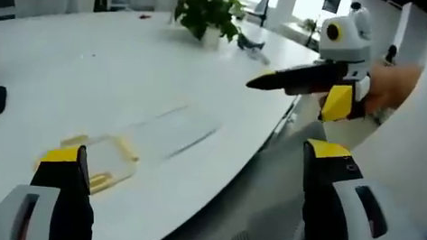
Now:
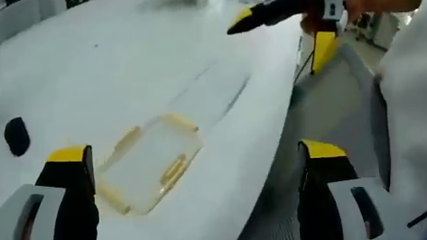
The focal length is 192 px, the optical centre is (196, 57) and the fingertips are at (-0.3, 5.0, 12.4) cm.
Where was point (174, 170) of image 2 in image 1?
[95, 182]
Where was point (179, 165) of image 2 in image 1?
[101, 180]
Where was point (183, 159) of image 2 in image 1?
[108, 177]
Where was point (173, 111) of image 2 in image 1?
[123, 136]
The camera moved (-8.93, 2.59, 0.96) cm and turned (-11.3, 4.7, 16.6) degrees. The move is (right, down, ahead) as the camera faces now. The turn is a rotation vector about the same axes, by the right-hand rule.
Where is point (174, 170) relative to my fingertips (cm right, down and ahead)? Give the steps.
In image 1: (95, 182)
Lens distortion: too large to triangulate
Estimated depth ≈ 24.1 cm
Right of the camera ≈ -3.1 cm
Down from the camera ≈ 16.4 cm
From the fingertips = (right, down, depth) − fingertips = (-3.1, 16.4, 24.1) − (-0.3, 5.0, 12.4) = (-2.8, 11.4, 11.7) cm
Is that point where the fingertips would close? no
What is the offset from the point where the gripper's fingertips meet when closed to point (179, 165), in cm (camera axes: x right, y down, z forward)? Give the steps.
In image 1: (101, 180)
Lens distortion: too large to triangulate
Estimated depth ≈ 25.1 cm
Right of the camera ≈ -2.5 cm
Down from the camera ≈ 16.0 cm
From the fingertips = (right, down, depth) − fingertips = (-2.5, 16.0, 25.1) − (-0.3, 5.0, 12.4) = (-2.2, 11.0, 12.7) cm
Is that point where the fingertips would close? no
